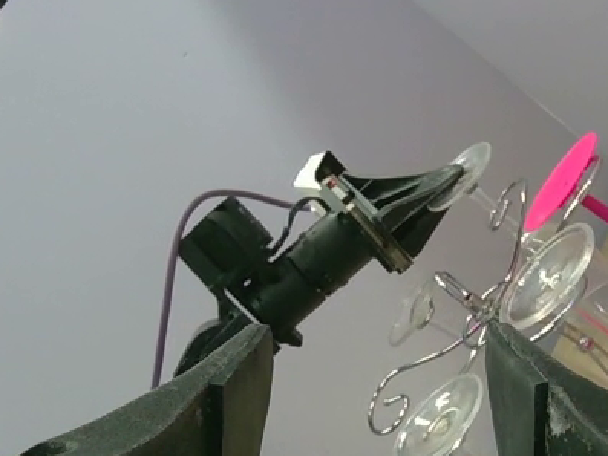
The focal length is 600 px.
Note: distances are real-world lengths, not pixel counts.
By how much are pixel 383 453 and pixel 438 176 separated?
521 mm

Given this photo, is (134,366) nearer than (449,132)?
Yes

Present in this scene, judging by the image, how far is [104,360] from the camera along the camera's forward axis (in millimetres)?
819

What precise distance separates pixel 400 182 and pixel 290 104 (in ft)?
1.43

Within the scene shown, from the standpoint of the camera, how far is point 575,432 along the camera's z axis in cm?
7.6

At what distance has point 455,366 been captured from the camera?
2.913ft

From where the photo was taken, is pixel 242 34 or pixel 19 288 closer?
pixel 19 288

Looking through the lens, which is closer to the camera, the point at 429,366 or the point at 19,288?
the point at 19,288

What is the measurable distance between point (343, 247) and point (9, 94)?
1.853 ft

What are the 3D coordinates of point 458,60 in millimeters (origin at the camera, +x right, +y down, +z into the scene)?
(250, -270, 966)

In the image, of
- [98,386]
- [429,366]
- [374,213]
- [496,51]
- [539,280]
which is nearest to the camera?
[539,280]

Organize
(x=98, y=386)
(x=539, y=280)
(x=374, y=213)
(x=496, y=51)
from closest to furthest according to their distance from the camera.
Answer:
(x=539, y=280)
(x=374, y=213)
(x=98, y=386)
(x=496, y=51)

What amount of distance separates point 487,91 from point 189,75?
0.47 meters

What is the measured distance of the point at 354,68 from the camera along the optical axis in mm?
931

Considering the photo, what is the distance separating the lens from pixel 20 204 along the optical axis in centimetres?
82.8

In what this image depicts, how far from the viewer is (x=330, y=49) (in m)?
0.93

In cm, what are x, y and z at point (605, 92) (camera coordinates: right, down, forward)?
(45.5, -20.6, 87.1)

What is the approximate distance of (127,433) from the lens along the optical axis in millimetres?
84

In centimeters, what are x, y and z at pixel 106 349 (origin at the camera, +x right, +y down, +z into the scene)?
(-25.8, 16.2, 82.2)

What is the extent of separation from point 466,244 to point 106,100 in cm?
55.6

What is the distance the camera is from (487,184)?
950 mm

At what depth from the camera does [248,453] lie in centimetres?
12.2

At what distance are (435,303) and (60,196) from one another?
56.2 centimetres
